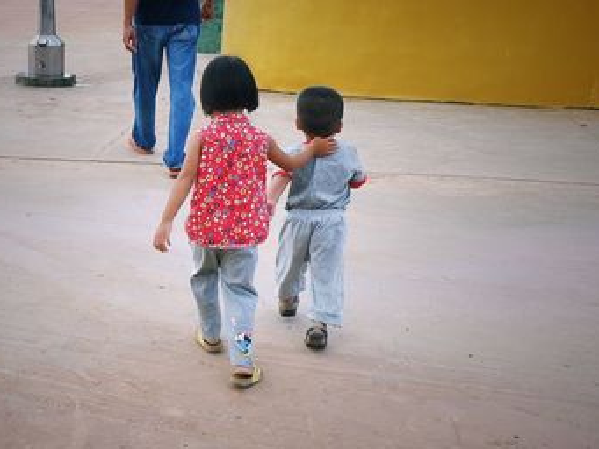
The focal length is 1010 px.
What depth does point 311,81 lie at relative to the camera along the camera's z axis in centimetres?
854

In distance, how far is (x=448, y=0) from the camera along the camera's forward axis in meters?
8.28

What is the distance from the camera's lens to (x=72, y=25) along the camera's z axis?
12605 mm

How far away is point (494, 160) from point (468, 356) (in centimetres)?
309

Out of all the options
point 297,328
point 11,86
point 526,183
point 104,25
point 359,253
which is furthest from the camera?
point 104,25

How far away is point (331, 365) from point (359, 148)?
3338 millimetres

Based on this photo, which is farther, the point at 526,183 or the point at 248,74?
the point at 526,183

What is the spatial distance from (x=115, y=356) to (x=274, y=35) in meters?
5.27

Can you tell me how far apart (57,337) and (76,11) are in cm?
1120

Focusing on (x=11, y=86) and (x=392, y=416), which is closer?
(x=392, y=416)

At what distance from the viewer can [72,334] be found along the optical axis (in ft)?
12.5

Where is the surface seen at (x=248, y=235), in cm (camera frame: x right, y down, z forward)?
(-17, 4, 343)

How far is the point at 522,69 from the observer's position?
27.5 ft

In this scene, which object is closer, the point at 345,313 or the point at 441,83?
the point at 345,313

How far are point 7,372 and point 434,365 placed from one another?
153 centimetres

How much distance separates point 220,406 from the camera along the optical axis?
11.0 ft

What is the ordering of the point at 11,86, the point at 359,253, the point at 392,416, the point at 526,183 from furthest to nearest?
the point at 11,86, the point at 526,183, the point at 359,253, the point at 392,416

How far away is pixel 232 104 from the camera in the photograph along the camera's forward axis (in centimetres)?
339

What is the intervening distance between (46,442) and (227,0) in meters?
6.20

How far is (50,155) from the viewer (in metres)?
6.29

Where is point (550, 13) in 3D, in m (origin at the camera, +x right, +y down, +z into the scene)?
(2.02, -1.70, 8.24)

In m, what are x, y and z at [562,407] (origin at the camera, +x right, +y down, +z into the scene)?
(0.89, 0.62, 3.46)

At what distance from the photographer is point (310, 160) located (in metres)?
3.62
